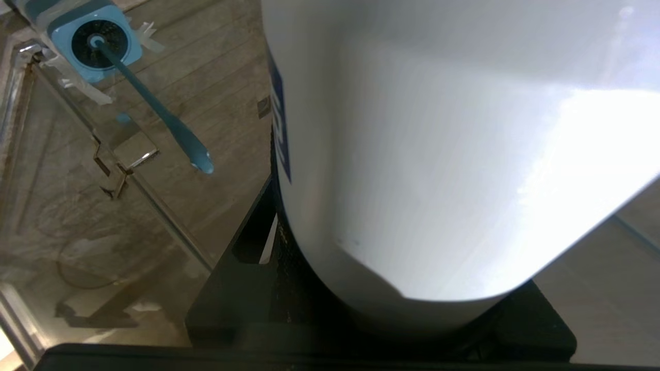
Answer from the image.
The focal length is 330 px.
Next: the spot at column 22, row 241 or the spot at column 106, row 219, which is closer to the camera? the spot at column 22, row 241
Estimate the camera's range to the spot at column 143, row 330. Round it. 79cm
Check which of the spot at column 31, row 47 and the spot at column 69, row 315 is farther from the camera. the spot at column 69, row 315
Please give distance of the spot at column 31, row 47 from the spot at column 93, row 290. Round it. 47cm
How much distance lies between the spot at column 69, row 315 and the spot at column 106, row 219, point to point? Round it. 20cm
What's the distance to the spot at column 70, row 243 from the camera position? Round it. 57cm
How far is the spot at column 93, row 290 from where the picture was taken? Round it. 64cm
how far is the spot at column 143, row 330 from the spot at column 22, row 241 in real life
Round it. 39cm
